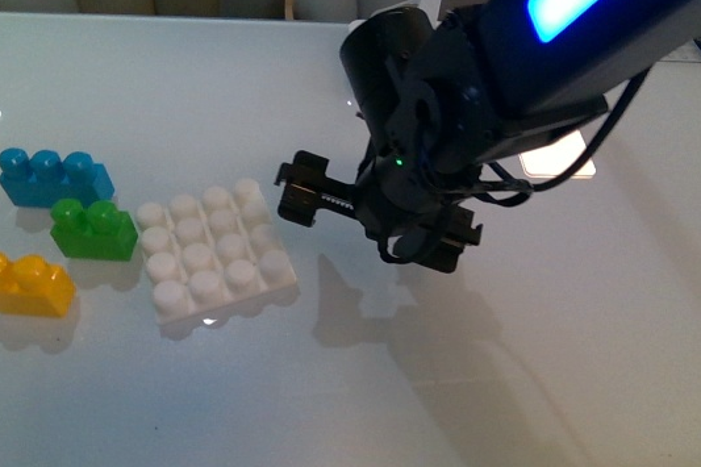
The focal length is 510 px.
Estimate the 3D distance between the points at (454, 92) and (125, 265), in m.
0.381
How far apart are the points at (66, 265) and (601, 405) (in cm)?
49.2
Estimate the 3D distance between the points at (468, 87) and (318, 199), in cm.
20.7
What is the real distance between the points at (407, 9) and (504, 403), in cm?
34.2
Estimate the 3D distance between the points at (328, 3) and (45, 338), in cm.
65.1
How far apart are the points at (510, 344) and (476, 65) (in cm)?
31.2
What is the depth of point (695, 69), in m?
0.777
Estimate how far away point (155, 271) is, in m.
0.467
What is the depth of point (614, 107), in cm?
23.4
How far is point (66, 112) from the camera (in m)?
0.648
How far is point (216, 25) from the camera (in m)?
0.845
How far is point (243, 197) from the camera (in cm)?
52.8
